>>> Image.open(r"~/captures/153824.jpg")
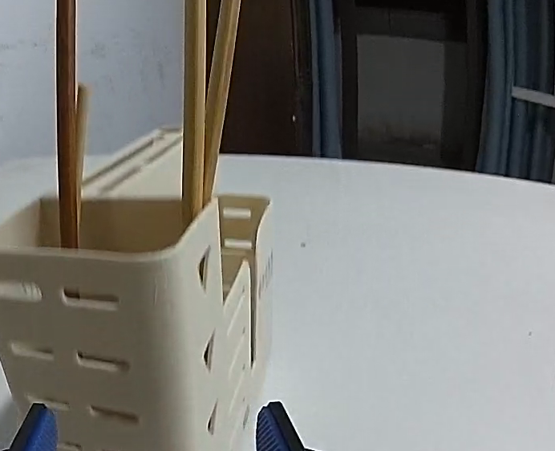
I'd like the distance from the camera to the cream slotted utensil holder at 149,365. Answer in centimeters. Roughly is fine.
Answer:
14 cm
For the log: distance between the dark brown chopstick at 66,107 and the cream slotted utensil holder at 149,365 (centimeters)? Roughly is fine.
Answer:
9 cm
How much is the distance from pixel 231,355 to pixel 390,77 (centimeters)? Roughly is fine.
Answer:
342 cm
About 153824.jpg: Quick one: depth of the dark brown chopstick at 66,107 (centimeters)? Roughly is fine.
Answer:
16 cm
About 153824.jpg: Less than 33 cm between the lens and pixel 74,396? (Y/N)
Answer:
Y
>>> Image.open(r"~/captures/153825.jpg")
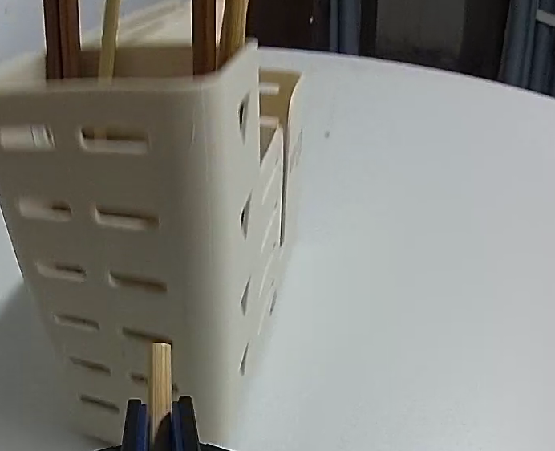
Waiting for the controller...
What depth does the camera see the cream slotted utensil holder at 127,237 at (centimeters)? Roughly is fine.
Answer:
14 cm
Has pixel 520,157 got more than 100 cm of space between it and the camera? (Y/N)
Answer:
N
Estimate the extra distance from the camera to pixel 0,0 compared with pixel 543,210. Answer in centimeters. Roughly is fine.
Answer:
43 cm
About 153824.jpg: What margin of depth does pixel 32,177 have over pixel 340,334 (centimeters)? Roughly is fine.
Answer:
44 cm
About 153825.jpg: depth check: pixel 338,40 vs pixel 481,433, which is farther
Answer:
Pixel 338,40
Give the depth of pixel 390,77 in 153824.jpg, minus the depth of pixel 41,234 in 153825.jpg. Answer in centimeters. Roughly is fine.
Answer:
319 cm
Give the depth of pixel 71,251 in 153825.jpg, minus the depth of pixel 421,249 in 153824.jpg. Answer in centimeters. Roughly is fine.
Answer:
-41 cm
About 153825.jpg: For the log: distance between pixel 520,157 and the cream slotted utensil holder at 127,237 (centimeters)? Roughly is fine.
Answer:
54 cm
